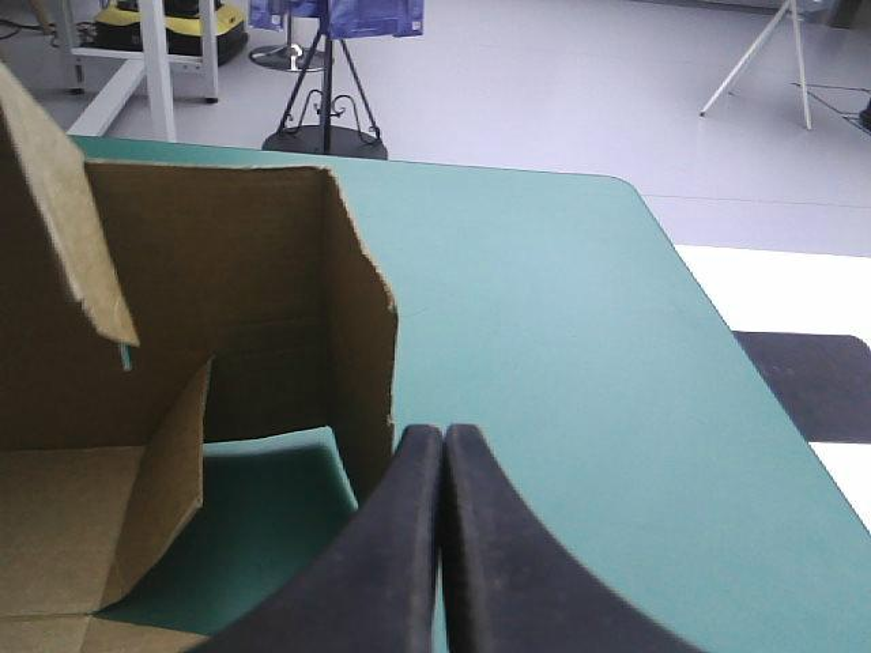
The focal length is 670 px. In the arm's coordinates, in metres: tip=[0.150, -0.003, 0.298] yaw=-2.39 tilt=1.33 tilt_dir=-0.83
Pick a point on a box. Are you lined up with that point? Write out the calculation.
Box: at (185, 305)
Going straight down, the gripper lands: below the picture
Offset right in the picture ≈ -0.120 m
Offset up in the picture ≈ 0.193 m
Picture right, in the arm's axes = (cos(yaw), sin(yaw)) = (cos(-2.39), sin(-2.39)) = (-0.731, -0.683)
Picture up, in the arm's axes = (-sin(yaw), cos(yaw)) = (0.683, -0.731)
Move = offset right × picture right + offset up × picture up = -0.120 × (-0.731, -0.683) + 0.193 × (0.683, -0.731) = (0.220, -0.059) m
Goal = tip + move = (0.150, -0.003) + (0.220, -0.059) = (0.370, -0.062) m
Distance to move = √(0.220² + (-0.059)²) = 0.228 m
Lined up (within 0.02 m)? 0.228 ≥ 0.02, so no
